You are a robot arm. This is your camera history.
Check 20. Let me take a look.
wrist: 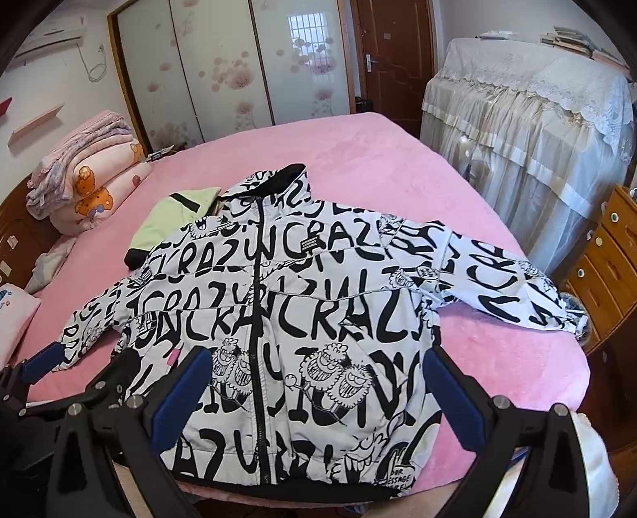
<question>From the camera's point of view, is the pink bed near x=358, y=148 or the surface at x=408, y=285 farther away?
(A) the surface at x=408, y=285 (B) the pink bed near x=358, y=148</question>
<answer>(B)</answer>
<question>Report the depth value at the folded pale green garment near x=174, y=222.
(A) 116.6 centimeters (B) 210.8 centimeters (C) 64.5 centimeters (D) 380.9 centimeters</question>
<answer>(C)</answer>
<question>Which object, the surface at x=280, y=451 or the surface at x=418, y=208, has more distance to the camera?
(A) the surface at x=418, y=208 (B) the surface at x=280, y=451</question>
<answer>(A)</answer>
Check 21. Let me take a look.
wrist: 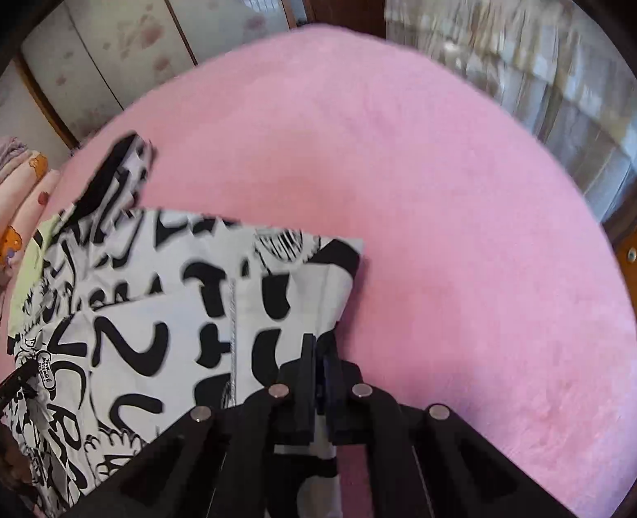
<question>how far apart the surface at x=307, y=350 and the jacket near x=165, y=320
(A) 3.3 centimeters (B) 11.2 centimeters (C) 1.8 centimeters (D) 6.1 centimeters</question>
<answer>(B)</answer>
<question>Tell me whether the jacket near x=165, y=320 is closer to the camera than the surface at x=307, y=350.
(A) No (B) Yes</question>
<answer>(A)</answer>
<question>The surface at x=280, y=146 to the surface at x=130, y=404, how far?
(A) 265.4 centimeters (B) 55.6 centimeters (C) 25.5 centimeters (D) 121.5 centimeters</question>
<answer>(C)</answer>
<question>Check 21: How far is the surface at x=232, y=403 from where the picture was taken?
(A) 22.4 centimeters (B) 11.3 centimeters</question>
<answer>(B)</answer>
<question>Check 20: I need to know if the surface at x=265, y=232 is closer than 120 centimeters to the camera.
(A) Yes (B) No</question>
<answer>(A)</answer>
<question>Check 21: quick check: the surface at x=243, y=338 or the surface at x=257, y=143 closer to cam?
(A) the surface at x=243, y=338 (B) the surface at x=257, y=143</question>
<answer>(A)</answer>
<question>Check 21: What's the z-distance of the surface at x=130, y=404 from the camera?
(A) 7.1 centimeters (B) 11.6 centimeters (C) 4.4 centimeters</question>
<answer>(B)</answer>
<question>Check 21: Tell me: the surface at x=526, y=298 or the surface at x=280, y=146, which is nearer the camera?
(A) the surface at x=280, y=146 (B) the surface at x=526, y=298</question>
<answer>(B)</answer>
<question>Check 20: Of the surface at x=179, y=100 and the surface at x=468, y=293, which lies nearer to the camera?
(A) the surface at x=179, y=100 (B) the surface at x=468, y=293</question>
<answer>(B)</answer>
